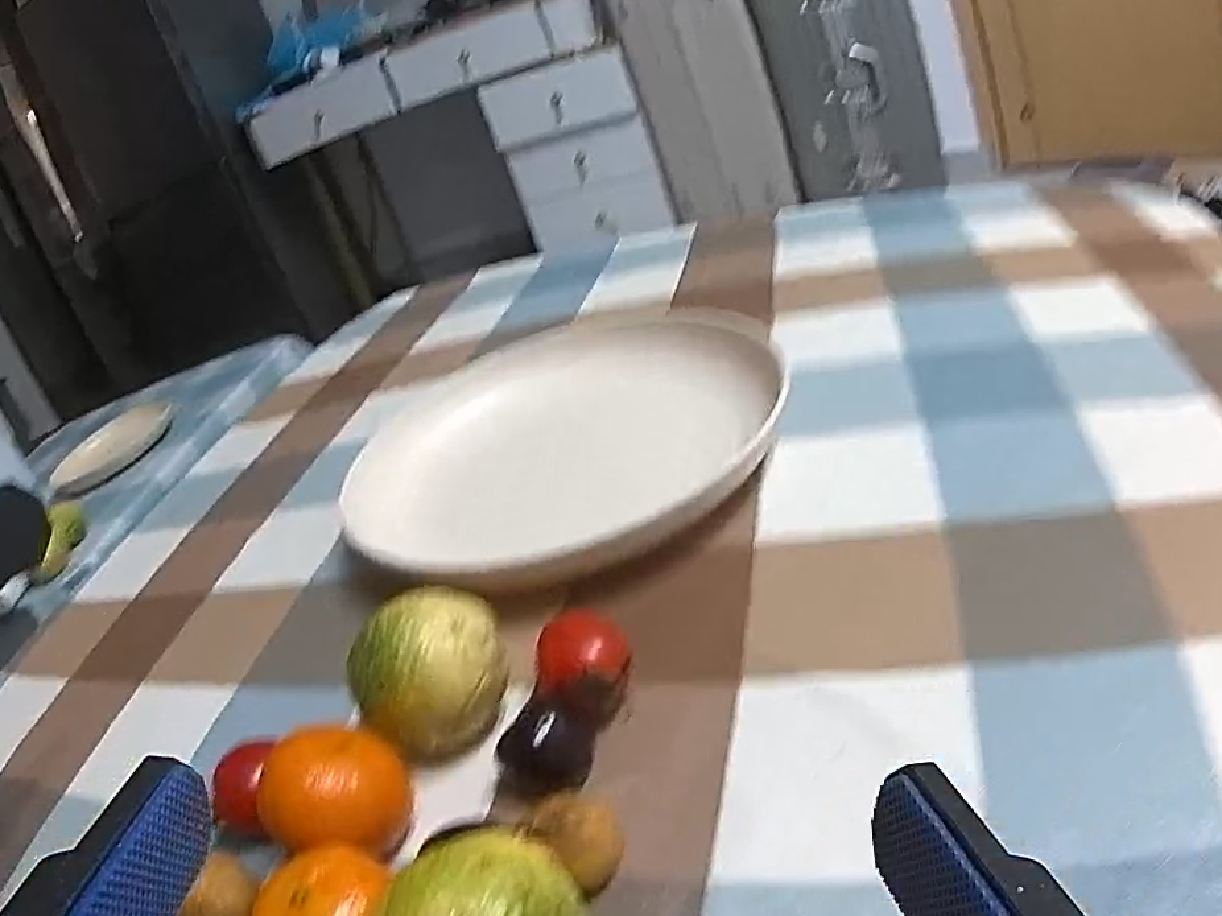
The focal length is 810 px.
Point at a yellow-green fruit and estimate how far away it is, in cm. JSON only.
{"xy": [424, 661], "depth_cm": 21.8}
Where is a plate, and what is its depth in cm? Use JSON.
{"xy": [556, 459], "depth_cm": 35.8}
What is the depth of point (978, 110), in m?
1.79
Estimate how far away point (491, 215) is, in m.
2.35
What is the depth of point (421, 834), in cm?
21.9
